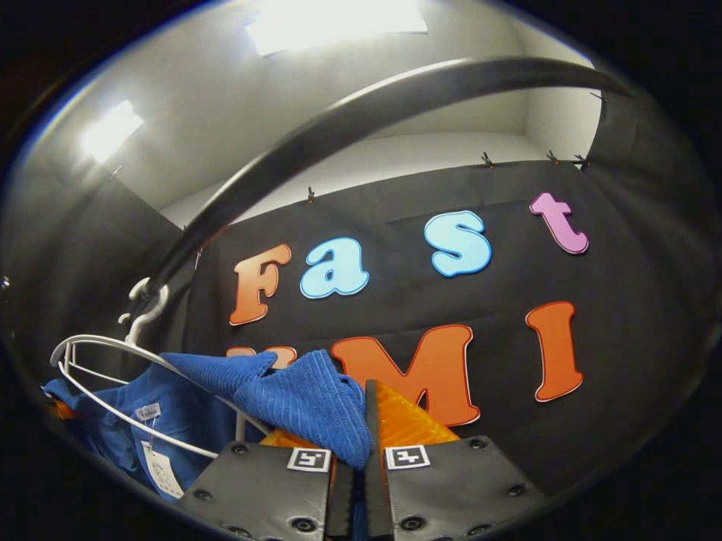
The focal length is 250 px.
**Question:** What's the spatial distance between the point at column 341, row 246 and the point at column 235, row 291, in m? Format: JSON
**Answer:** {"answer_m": 0.495}

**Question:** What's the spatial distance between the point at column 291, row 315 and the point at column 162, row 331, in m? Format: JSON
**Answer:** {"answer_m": 0.663}

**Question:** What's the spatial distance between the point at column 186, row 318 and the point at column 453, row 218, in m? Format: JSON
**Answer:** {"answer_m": 1.250}

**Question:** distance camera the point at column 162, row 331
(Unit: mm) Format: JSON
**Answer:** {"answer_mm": 771}

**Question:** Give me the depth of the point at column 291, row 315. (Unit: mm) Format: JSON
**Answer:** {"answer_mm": 764}

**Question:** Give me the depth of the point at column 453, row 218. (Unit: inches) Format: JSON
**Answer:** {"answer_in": 30.1}

